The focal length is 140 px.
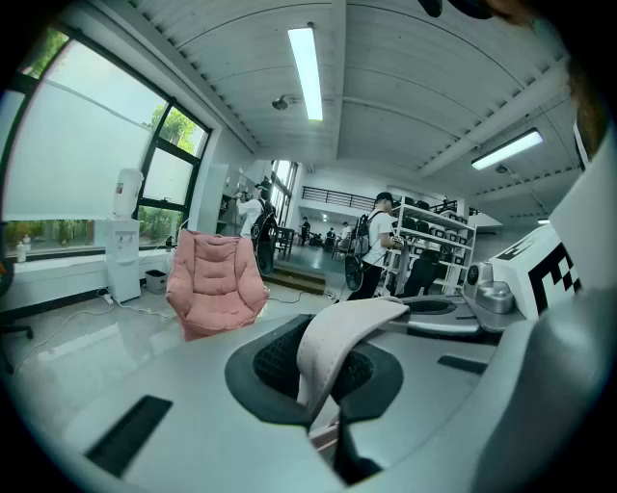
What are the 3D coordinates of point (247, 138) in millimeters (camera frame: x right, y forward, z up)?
(-1319, 2652, 2314)

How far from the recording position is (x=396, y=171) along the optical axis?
2.762 m

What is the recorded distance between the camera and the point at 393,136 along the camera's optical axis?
193.9cm

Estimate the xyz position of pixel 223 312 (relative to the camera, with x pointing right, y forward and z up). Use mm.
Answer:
(-574, 861, -466)

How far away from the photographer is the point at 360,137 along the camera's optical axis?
2246mm

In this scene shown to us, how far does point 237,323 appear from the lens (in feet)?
2.558

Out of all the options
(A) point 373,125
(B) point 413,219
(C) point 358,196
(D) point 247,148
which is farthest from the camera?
(C) point 358,196

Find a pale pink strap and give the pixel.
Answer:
(336, 332)

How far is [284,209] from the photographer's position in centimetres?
468.3

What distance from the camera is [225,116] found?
1.861 m

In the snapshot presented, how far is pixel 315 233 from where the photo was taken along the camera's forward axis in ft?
15.458

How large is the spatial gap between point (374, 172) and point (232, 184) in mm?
2832

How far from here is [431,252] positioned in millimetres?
1662

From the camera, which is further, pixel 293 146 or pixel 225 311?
pixel 293 146

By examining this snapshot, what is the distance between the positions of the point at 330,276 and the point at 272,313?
179.2 cm

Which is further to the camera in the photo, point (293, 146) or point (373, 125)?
point (293, 146)

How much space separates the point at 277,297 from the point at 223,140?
2971mm

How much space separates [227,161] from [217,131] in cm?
60.6
